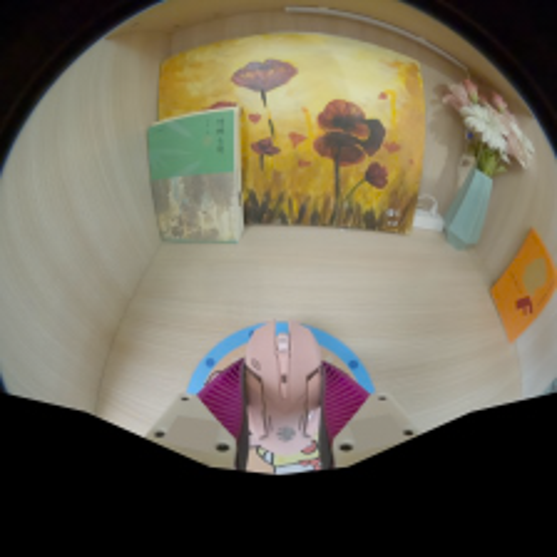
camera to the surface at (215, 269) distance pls ~344 mm.
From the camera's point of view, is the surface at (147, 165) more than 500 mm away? No.
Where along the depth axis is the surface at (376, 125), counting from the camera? ~269 mm.
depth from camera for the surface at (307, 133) ~298 mm.
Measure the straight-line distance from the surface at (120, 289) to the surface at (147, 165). ~226 mm.
